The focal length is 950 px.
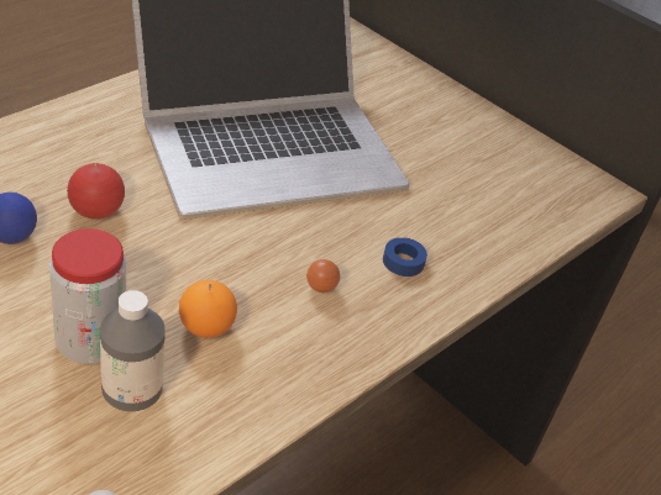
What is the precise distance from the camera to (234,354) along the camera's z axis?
111.6 cm

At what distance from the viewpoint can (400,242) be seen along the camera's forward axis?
128.1 cm

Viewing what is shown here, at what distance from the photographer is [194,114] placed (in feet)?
4.740

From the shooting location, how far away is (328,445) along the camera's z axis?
188.3 cm

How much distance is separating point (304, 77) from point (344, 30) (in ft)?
0.326

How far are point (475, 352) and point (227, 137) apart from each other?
0.746m

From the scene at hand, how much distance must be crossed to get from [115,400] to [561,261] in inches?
25.90

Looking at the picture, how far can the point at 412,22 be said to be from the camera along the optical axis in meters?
1.661

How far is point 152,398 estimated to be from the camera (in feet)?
3.398

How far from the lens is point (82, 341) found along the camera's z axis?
104.0 centimetres

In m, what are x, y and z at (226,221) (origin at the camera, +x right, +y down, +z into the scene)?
(-0.142, -0.035, 1.290)

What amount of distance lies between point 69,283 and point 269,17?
64.6 cm

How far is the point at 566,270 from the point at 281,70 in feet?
1.941

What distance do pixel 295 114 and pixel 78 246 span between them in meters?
0.561

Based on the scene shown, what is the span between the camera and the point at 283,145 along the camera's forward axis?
1.416m

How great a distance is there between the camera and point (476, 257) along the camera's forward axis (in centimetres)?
131.0

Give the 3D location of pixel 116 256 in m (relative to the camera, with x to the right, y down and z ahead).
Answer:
(-0.229, 0.009, 1.004)

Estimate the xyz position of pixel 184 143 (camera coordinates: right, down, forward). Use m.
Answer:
(-0.215, -0.153, 1.386)
